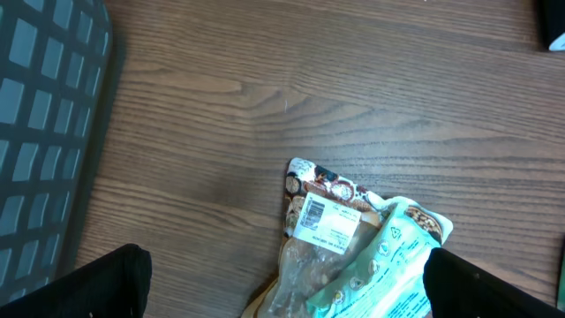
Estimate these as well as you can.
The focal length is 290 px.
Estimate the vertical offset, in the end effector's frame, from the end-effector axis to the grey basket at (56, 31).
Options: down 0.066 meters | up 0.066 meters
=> up 0.066 meters
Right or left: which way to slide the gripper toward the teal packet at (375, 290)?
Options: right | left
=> right
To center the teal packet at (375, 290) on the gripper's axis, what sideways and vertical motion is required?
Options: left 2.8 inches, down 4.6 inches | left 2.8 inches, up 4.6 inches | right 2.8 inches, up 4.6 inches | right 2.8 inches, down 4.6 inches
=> right 2.8 inches, down 4.6 inches
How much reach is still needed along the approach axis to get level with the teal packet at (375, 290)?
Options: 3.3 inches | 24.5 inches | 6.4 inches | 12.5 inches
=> 3.3 inches
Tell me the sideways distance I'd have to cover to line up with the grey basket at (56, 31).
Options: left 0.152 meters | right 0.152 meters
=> left 0.152 meters
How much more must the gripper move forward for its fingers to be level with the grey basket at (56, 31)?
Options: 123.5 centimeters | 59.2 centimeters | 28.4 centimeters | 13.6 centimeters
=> 13.6 centimeters
